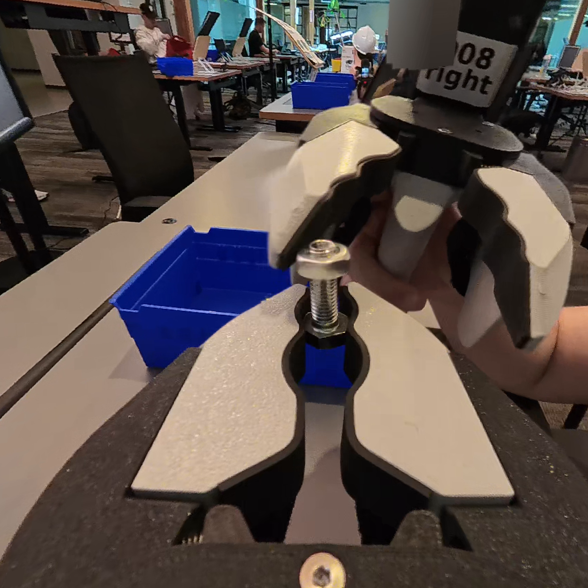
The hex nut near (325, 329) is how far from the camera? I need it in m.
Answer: That's 0.109m.
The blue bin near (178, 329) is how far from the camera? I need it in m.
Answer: That's 0.419m.
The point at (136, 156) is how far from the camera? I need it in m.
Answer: That's 1.392m.
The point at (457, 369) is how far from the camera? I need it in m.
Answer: That's 0.086m.
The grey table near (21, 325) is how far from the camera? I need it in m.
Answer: That's 0.551m.
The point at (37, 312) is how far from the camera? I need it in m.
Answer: That's 0.577m.
